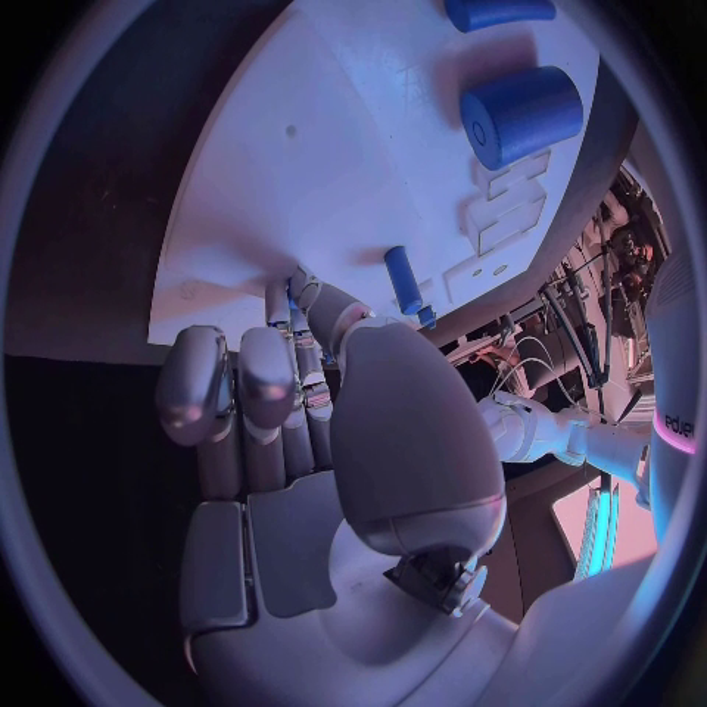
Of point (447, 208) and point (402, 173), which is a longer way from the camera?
point (447, 208)
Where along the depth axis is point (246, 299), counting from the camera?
14.5 centimeters
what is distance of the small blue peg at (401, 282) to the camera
12.5 centimeters
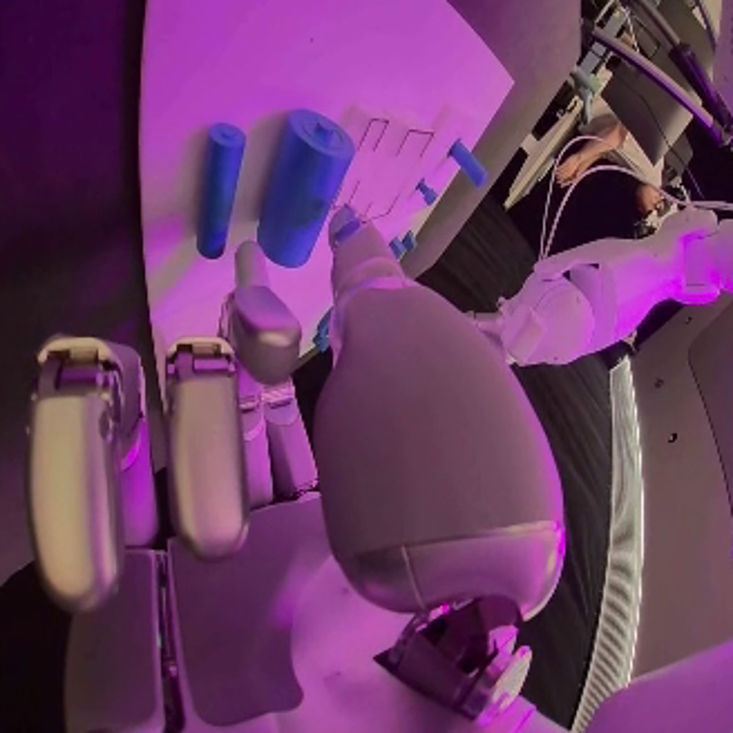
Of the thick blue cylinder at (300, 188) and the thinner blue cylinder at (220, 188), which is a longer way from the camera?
the thick blue cylinder
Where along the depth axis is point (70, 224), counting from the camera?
6.7 centimeters
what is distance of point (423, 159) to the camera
23.2 centimeters
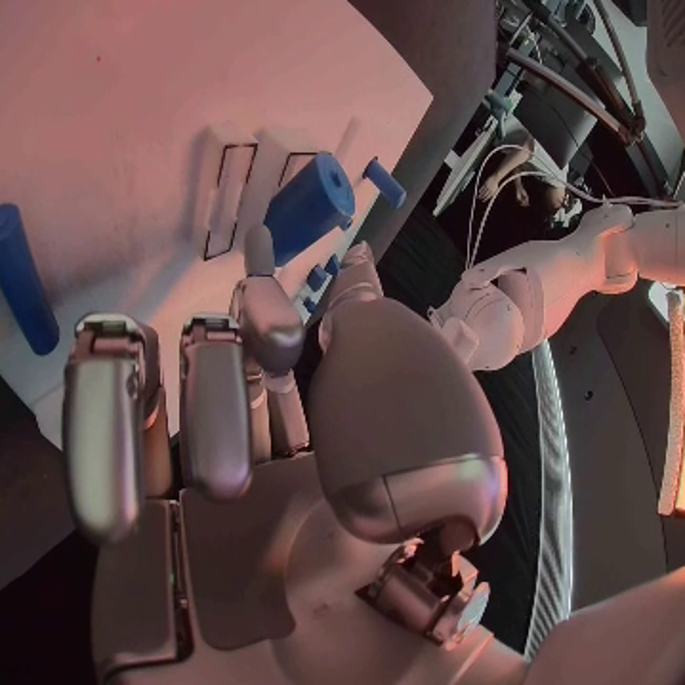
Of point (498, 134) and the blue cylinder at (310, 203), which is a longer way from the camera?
point (498, 134)
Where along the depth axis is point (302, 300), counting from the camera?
33.4 centimeters
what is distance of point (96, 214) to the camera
6.0 centimeters
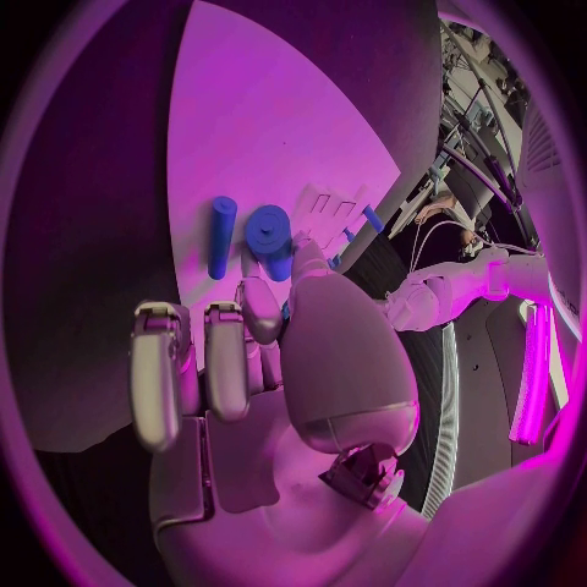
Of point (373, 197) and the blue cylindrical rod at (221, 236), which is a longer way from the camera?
point (373, 197)
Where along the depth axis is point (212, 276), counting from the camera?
11.1 centimeters
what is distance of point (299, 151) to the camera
9.6 centimeters
